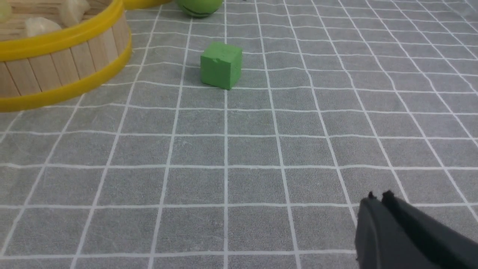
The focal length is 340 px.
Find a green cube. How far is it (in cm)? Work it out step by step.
Pixel: (221, 64)
Edge pixels: (216, 86), (225, 43)
Apparent size = √((225 − 216)² + (86 − 43)²) = 44 px
Real size ≈ 4.7 cm
Depth = focal length × real size / apparent size = 340 × 4.7 / 44 = 36.3 cm
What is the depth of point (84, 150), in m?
0.288
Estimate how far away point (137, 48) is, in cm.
41.9
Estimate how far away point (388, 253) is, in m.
0.083
